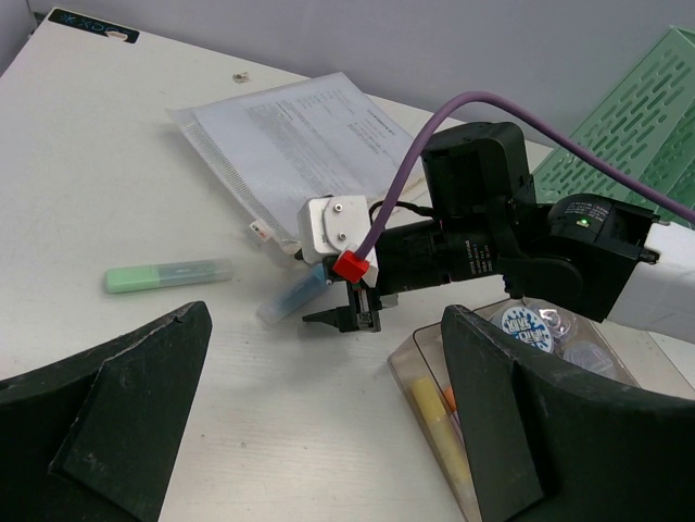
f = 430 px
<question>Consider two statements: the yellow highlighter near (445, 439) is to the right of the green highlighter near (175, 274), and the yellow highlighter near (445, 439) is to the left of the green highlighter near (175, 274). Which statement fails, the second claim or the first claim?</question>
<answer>The second claim.</answer>
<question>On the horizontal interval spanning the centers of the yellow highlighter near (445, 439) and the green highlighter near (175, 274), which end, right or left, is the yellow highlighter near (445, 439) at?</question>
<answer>Right.</answer>
